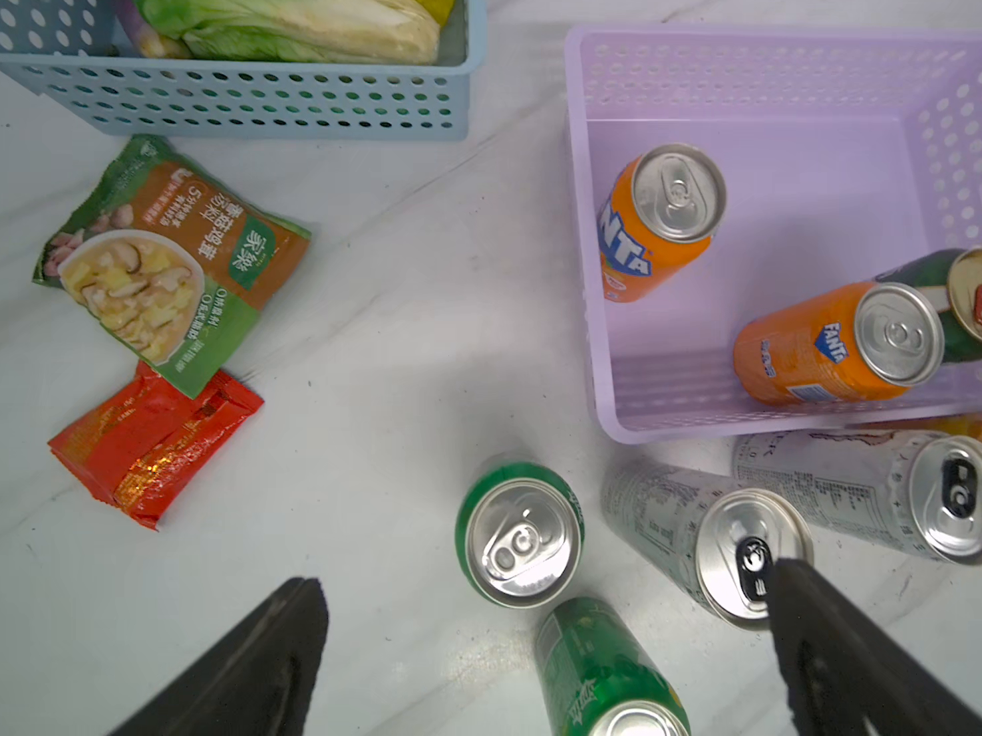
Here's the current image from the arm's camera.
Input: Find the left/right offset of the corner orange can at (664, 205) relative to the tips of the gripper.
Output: Right by 3.0 inches
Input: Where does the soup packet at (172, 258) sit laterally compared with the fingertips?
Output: Left by 9.1 inches
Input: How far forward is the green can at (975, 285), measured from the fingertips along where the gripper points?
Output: 6.9 inches
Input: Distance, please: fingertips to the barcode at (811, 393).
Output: 10.0 inches
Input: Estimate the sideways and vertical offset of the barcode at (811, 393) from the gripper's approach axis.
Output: Right by 7.0 inches, down by 2.5 inches
